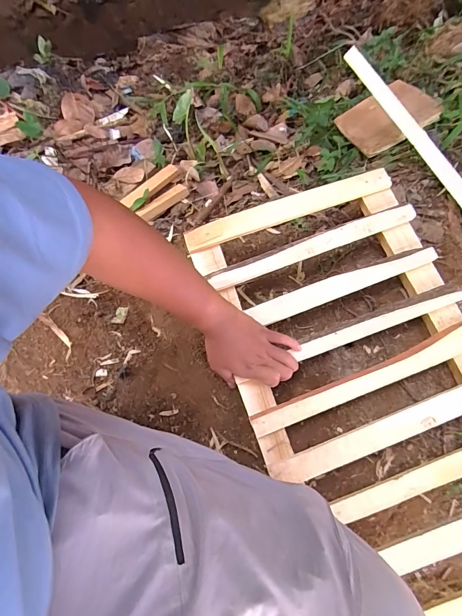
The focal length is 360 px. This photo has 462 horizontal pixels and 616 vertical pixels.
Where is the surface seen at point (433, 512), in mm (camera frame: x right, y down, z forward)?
(348, 351, 621)

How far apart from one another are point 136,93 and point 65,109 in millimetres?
228

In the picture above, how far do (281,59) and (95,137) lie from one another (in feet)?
2.136

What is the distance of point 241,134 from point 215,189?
210 millimetres

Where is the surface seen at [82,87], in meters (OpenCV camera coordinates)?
(-0.472, -0.699, 1.146)

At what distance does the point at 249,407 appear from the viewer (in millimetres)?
591

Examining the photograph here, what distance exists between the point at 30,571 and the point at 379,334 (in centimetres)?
56.8

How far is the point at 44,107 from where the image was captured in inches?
43.04

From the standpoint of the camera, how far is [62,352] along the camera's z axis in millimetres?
672

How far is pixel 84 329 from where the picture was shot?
69.9 centimetres

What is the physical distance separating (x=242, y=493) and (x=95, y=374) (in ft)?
1.316

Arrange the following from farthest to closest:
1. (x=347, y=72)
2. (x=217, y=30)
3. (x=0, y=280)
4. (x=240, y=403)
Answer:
(x=217, y=30)
(x=347, y=72)
(x=240, y=403)
(x=0, y=280)

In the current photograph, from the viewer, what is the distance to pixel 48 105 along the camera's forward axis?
1.100 metres

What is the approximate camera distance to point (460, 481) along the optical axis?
0.607 meters

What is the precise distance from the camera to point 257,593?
298 millimetres

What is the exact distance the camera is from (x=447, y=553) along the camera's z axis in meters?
0.509

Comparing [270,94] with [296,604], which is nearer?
[296,604]

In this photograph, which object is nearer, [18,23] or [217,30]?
[217,30]

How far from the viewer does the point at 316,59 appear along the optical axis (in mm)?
1181

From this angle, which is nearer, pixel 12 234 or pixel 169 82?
pixel 12 234

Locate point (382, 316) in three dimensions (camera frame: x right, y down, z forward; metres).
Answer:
(0.253, 0.015, 0.602)

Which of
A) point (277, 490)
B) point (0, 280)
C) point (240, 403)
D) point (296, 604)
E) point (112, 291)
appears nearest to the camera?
point (0, 280)

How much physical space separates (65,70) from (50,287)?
1.241 m
